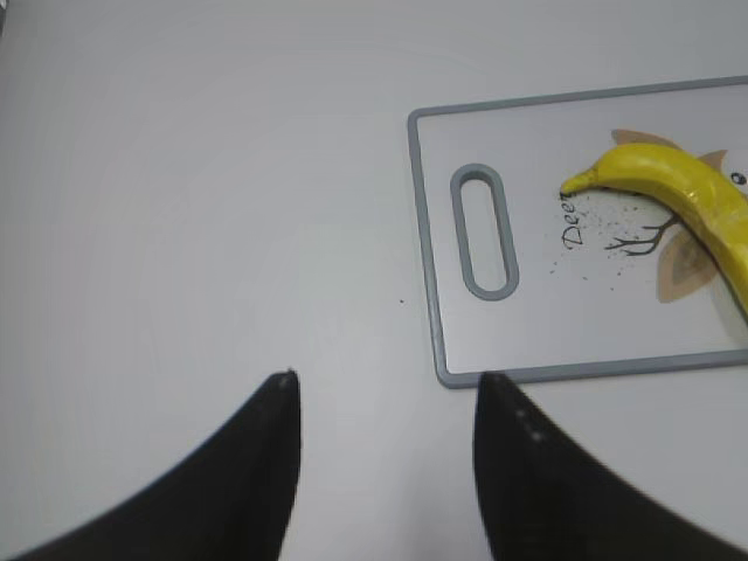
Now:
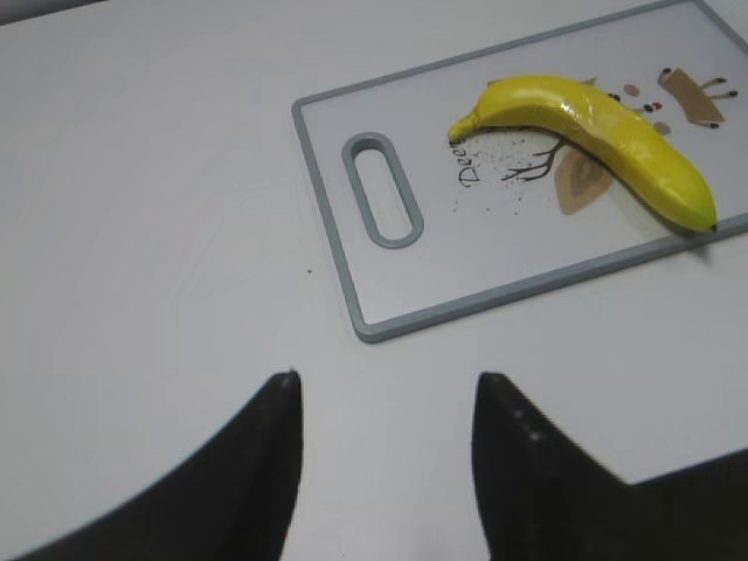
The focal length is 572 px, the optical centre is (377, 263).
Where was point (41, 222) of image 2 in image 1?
[158, 194]
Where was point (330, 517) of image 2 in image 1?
[391, 541]
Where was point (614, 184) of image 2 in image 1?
[716, 277]
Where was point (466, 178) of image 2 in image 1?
[570, 238]
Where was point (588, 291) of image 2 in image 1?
[663, 384]
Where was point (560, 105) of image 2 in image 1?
[684, 190]
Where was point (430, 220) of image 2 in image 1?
[526, 277]
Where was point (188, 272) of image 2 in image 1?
[290, 278]
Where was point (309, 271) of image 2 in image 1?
[400, 301]
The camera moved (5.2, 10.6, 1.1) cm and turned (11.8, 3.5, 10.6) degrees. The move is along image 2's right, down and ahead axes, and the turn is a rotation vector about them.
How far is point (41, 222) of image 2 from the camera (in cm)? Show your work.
Match in image 1: (158, 194)
Lens distortion: small
Corrected for the turn = (158, 194) rotated by (-11.8, -3.5, -10.6) degrees = (118, 357)
Shift in y = 357 - 222 = 135 px
Pixels from centre = 357 - 263 = 94 px
Depth = (focal length · move down - pixels from centre · move ahead) / shift = (572 · 10.6 - 94 · 1.1) / 135 = (6063.2 - 103.4) / 135 = 5959.8 / 135 = 44.1 cm
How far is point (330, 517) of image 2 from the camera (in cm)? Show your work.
Match in image 1: (391, 541)
Lens distortion: small
Corrected for the turn = (391, 541) rotated by (-11.8, -3.5, -10.6) degrees = (425, 698)
Shift in y = 698 - 517 = 181 px
Pixels from centre = 698 - 263 = 435 px
Depth = (focal length · move down - pixels from centre · move ahead) / shift = (572 · 10.6 - 435 · 1.1) / 181 = (6063.2 - 478.5) / 181 = 5584.7 / 181 = 30.9 cm
